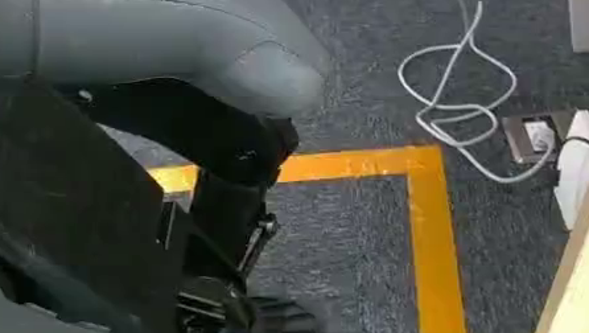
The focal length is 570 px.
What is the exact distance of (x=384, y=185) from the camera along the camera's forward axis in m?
0.984

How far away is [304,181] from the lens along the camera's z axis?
100.5 centimetres

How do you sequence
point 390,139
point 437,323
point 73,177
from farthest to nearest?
point 390,139, point 437,323, point 73,177

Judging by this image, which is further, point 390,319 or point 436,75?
point 436,75

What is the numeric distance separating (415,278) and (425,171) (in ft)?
0.740

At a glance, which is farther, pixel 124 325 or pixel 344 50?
pixel 344 50

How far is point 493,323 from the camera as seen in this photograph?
2.569ft

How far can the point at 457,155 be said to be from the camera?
3.341ft

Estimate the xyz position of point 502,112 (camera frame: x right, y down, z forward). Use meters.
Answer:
(0.399, -0.102, 1.086)

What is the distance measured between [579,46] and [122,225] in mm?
1194

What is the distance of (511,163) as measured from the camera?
0.990 metres

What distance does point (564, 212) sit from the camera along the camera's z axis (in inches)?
34.81

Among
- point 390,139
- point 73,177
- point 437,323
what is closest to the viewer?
point 73,177

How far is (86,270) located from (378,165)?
0.798 m

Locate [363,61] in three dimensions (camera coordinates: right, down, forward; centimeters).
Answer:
(14.9, -22.0, 123.5)

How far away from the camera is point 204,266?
1.199 ft

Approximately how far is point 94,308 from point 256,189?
26.8 centimetres

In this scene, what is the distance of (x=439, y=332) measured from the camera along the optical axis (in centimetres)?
78.3

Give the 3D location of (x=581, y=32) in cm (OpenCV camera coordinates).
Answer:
(60.8, -28.3, 120.2)

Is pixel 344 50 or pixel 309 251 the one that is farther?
pixel 344 50

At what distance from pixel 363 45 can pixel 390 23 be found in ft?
0.340

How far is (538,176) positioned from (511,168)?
0.152ft

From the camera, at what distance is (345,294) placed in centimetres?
84.2
